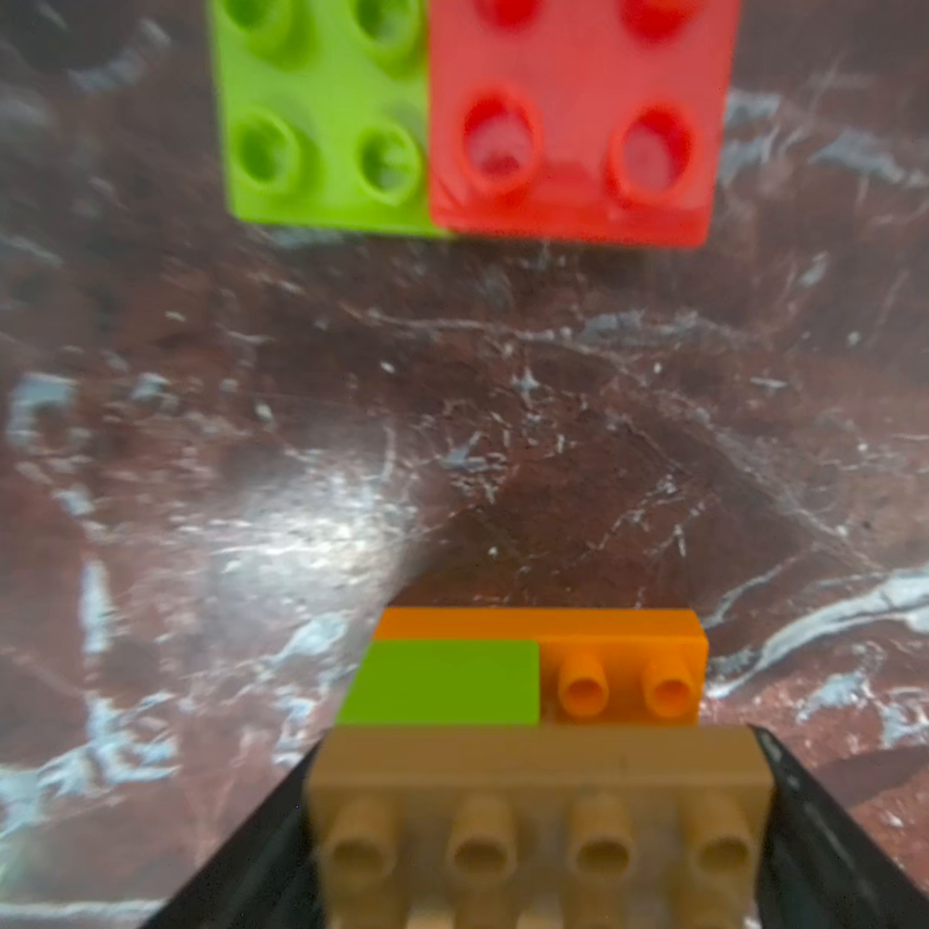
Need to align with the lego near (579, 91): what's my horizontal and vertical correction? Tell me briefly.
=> The offset is 0.3 centimeters to the right and 9.5 centimeters up.
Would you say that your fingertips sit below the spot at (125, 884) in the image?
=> No.
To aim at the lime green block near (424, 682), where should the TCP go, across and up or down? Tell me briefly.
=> Slide 2.1 centimeters to the left and 1.7 centimeters up.
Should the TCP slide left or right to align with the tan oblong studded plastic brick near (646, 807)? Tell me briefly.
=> Pretty sure it's right.
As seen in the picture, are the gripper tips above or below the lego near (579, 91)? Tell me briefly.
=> The gripper tips appear below the lego near (579, 91) in the picture.
